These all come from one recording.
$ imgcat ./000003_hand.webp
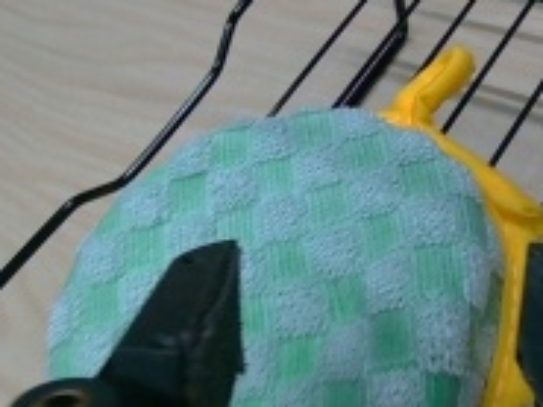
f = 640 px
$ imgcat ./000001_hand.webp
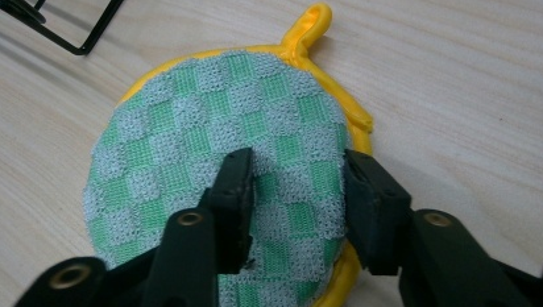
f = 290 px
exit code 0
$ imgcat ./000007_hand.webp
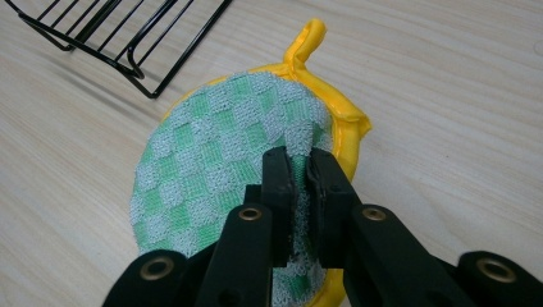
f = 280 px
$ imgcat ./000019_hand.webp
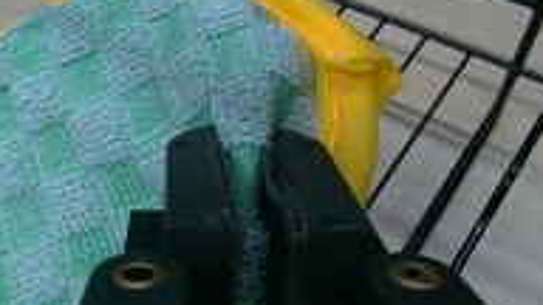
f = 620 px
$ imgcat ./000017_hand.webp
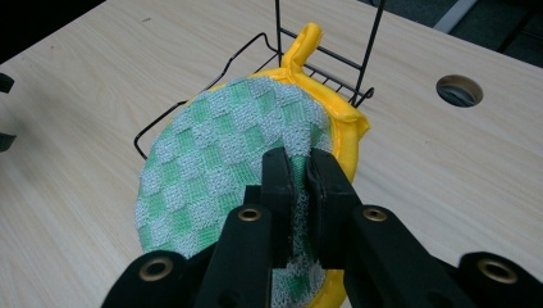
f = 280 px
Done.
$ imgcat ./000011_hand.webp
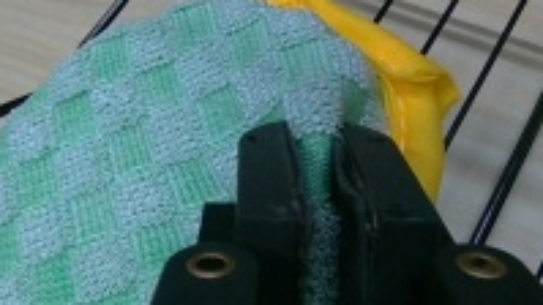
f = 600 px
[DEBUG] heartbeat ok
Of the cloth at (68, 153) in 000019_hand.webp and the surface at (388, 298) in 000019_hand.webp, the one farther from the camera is the cloth at (68, 153) in 000019_hand.webp.
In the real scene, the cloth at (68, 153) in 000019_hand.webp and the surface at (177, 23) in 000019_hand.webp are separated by 35 millimetres, point to point.
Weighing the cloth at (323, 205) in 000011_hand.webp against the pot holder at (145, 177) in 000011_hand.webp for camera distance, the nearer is the cloth.
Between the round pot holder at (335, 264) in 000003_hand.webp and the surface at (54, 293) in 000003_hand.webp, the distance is 145 millimetres.
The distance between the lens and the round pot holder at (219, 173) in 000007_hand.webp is 121 millimetres.
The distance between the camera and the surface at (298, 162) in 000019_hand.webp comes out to 95 millimetres.
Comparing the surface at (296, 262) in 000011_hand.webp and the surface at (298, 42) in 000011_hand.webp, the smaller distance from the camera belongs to the surface at (296, 262) in 000011_hand.webp.
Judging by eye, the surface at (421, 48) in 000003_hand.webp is 249 millimetres from the camera.
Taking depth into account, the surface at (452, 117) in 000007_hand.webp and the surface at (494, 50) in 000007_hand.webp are 61 millimetres apart.
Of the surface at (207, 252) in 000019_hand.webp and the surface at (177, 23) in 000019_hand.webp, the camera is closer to the surface at (207, 252) in 000019_hand.webp.
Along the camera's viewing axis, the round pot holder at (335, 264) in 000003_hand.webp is 132 millimetres out.
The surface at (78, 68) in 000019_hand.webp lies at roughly 131 millimetres from the camera.
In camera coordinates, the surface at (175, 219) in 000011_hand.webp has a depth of 112 millimetres.
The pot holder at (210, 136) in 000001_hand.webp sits 107 millimetres from the camera.
